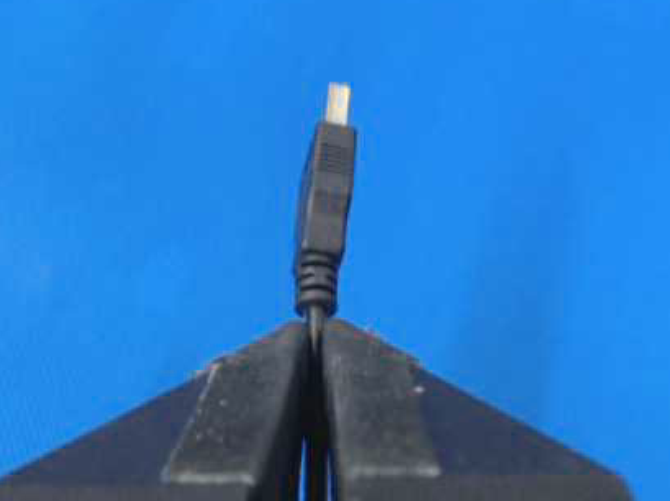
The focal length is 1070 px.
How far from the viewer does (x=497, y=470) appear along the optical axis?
95 millimetres

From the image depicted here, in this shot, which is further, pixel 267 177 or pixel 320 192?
pixel 267 177

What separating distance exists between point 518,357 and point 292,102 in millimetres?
85

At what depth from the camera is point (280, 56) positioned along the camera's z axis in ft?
0.899

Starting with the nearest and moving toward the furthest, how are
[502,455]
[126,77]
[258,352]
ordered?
[502,455] → [258,352] → [126,77]

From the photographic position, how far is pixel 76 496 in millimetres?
88

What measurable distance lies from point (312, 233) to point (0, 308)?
0.113 meters

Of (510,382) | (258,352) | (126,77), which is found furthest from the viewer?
(126,77)

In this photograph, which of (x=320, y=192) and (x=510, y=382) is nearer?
(x=320, y=192)

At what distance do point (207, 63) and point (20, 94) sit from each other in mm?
47

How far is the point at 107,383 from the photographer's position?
22.6 cm

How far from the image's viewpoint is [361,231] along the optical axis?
0.250 meters

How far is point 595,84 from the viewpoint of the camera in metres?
0.277

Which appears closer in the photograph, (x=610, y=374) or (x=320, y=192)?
(x=320, y=192)

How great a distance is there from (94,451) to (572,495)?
0.044 m

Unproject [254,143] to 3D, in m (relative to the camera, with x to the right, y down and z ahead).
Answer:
(-0.019, -0.026, 0.260)

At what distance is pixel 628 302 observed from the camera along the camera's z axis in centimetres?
24.5

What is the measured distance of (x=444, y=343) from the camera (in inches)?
9.33

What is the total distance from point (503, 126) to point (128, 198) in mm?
94

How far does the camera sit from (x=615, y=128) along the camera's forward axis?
0.885 feet

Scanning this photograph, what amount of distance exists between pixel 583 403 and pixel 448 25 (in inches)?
4.28

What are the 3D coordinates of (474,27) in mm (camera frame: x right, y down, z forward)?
(37, -59, 284)

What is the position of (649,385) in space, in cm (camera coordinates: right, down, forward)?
(7.0, 3.0, 23.5)
